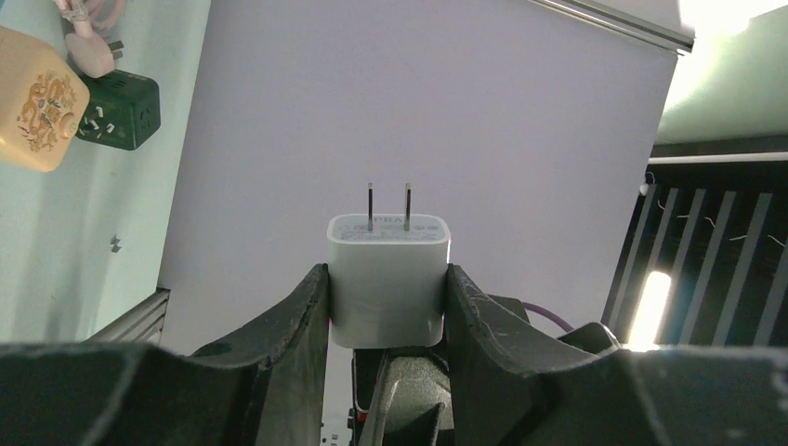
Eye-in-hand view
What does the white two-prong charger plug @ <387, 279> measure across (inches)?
1.6 in
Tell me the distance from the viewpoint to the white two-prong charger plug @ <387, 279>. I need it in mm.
134 mm
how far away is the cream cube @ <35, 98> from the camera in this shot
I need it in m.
0.193 m
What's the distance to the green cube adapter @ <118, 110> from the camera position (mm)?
358 mm
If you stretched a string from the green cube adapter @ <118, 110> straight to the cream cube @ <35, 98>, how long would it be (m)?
0.187 m
